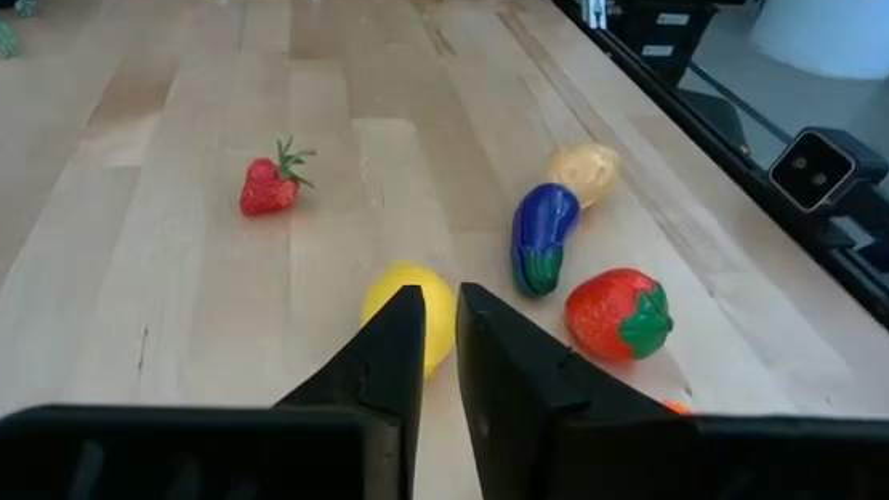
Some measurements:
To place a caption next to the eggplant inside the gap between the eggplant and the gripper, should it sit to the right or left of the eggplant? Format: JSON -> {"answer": "left"}
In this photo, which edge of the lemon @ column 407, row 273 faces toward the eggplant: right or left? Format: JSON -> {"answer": "right"}
